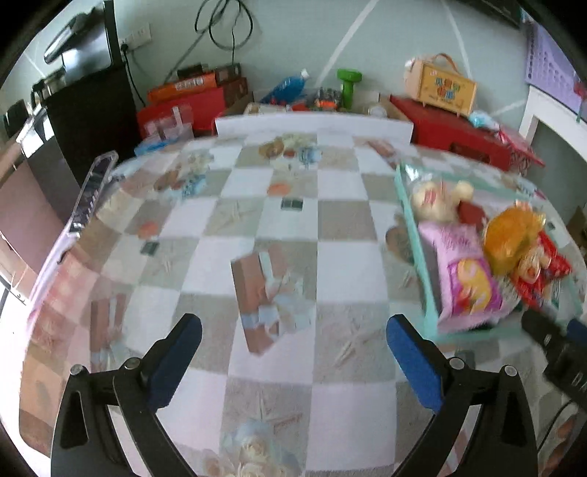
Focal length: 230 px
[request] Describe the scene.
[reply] A table with a checked, patterned covering fills most of the view, and a black gripper reaches in from the bottom. A tray of colourful packets sits on the right. Boxes and other assorted items are lined up behind the table against a pale wall.
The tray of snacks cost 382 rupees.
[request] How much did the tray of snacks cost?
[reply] The tray of snacks cost 382 rupees.
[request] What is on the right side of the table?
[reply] A tray holding several packets
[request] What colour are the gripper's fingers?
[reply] The gripper's fingers are black.
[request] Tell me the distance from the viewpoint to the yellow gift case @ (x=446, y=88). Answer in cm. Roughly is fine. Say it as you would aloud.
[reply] Thirty-nine centimetres.
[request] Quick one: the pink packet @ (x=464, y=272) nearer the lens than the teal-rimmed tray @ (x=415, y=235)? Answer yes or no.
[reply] Yes.
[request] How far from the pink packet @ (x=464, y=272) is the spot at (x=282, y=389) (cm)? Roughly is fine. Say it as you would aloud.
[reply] Fifteen centimetres.
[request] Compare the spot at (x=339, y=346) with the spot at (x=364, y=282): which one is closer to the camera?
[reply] The spot at (x=339, y=346).
